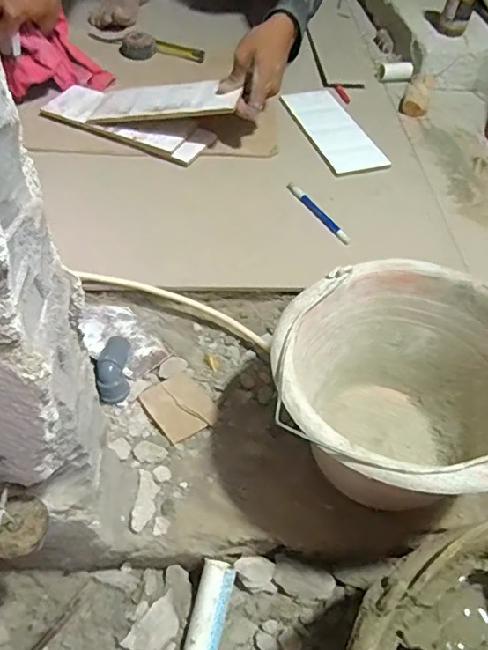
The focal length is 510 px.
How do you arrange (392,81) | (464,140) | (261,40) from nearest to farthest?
(261,40), (464,140), (392,81)

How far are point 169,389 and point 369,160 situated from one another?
528 millimetres

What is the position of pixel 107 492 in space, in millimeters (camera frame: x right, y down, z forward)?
(-125, 153, 464)

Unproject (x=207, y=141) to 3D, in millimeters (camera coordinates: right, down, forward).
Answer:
(-61, -305, 845)

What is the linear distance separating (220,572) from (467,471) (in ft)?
0.860

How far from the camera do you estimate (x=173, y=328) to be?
65.6cm

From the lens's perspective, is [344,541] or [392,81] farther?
[392,81]

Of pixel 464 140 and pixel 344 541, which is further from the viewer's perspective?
pixel 464 140

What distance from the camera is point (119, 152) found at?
81.0 centimetres

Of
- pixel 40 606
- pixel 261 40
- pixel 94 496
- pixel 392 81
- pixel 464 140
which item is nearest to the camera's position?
pixel 94 496

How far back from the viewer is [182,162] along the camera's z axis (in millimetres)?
815

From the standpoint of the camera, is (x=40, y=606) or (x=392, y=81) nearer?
(x=40, y=606)

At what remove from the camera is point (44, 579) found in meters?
0.518

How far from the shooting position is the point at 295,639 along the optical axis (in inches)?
20.15

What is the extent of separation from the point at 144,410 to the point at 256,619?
0.245 metres

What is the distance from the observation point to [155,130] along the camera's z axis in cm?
82.4

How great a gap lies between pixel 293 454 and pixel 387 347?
164 millimetres

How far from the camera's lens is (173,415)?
0.570 m

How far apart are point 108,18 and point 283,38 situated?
53.0 cm

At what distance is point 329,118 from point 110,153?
0.399m

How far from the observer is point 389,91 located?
106.1 centimetres

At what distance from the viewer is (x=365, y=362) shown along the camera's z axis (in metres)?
0.598

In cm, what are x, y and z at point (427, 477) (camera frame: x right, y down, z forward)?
(13.2, 11.0, 36.7)
